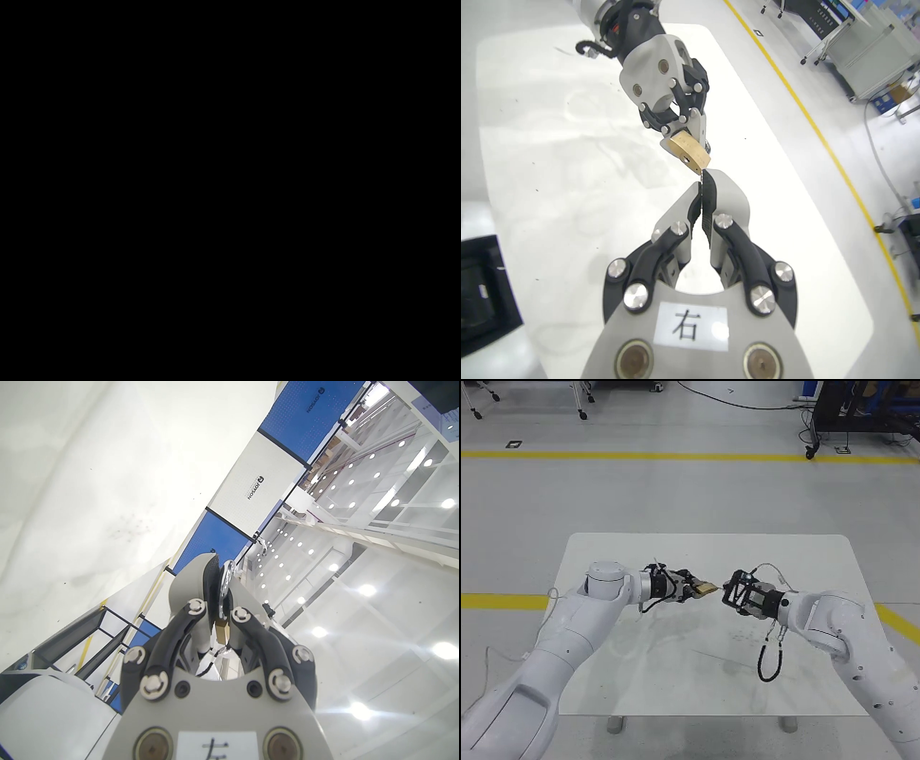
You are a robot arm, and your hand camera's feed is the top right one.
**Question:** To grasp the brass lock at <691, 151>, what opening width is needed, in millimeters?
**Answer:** 26

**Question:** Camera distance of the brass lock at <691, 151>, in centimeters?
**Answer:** 17.7

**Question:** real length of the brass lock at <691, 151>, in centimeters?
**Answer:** 4.9

